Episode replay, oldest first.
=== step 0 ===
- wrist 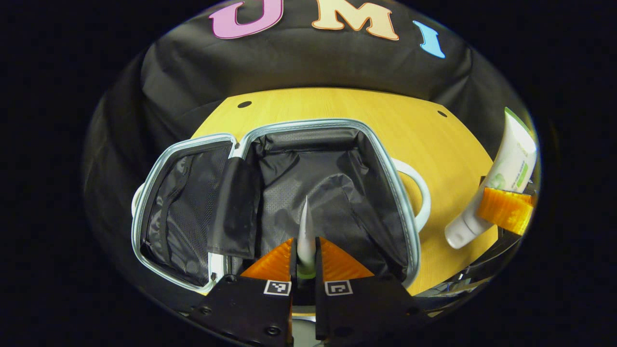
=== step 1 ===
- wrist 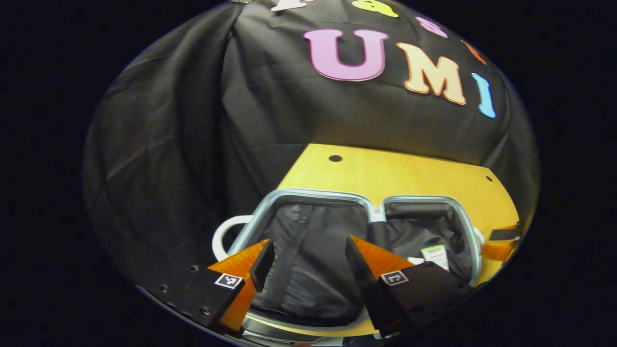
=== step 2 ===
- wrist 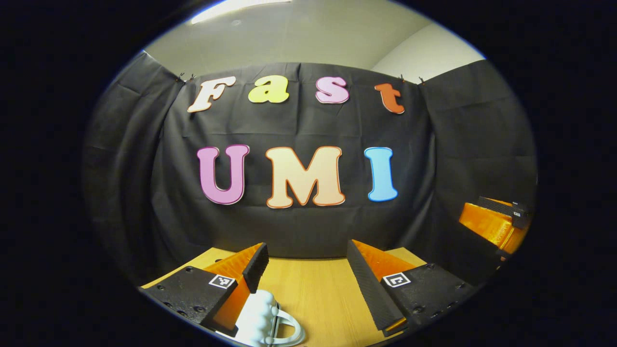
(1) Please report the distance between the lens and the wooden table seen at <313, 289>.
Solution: Roughly 405 millimeters.
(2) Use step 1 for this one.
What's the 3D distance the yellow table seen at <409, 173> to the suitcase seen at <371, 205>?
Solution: Just about 321 millimeters.
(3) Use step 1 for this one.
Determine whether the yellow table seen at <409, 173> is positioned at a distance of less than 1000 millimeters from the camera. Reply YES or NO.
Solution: YES
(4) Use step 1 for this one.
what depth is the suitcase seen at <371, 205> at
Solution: It's 266 millimeters away.
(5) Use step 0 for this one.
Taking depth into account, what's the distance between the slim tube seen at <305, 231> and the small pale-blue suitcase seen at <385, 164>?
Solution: They're about 157 millimeters apart.
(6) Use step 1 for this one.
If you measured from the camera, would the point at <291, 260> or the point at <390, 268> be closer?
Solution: The point at <390, 268>, it seems.
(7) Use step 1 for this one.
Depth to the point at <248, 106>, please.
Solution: Around 588 millimeters.
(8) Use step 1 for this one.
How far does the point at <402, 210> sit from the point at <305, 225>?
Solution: Estimated: 207 millimeters.
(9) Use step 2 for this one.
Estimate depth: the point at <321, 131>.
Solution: Roughly 681 millimeters from the viewpoint.
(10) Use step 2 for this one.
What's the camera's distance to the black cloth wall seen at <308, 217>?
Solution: Roughly 656 millimeters from the viewpoint.
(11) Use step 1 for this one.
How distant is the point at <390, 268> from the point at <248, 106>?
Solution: Close to 738 millimeters.
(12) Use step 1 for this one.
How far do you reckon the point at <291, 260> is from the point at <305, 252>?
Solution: About 28 millimeters.
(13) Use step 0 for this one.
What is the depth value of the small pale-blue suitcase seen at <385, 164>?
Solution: 202 millimeters.
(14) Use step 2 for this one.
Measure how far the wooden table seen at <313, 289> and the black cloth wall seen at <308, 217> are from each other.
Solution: ~352 millimeters
